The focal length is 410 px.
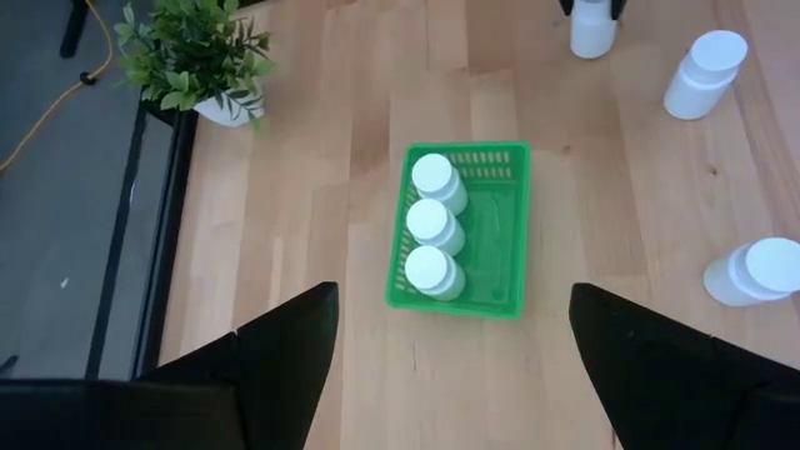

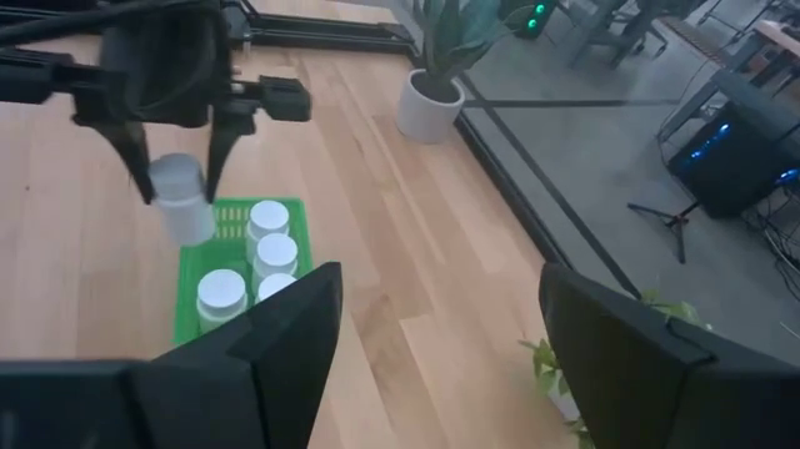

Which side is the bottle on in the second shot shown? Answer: left
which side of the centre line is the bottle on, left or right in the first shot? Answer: right
